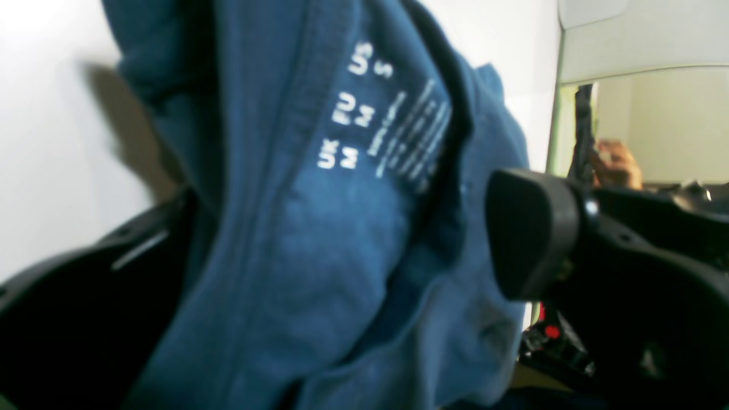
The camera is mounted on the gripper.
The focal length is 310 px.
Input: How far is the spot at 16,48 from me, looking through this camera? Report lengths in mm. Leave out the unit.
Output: 62
